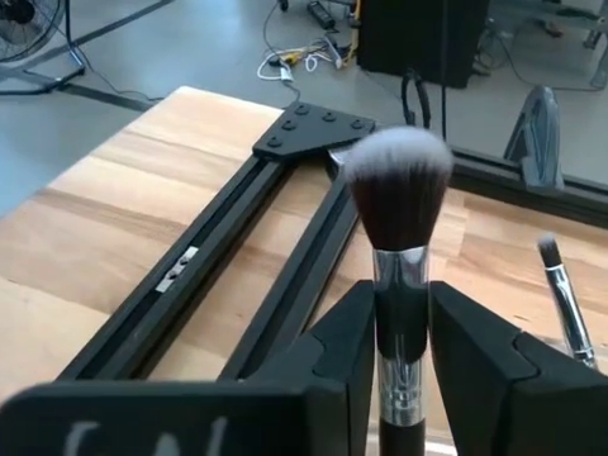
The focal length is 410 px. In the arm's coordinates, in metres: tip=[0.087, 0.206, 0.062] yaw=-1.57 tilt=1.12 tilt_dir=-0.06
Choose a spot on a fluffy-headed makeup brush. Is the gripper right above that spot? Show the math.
Fluffy-headed makeup brush: pixel (397, 170)
Spot straight below the gripper: (403, 303)
Error right in the image ≈ -0.008 m
Error up in the image ≈ 0.005 m
Image right, in the arm's axes = (cos(yaw), sin(yaw)) = (cos(-1.57), sin(-1.57)) = (0.001, -1.000)
Image up, in the arm's axes = (-sin(yaw), cos(yaw)) = (1.000, 0.001)
Move = error right × image right + error up × image up = -0.008 × (0.001, -1.000) + 0.005 × (1.000, 0.001) = (0.005, 0.008) m
New position = tip + move = (0.087, 0.206) + (0.005, 0.008) = (0.092, 0.214) m
Distance to move = √(0.005² + 0.008²) = 0.009 m
Lined up (within 0.02 m)? 0.009 < 0.02, so yes
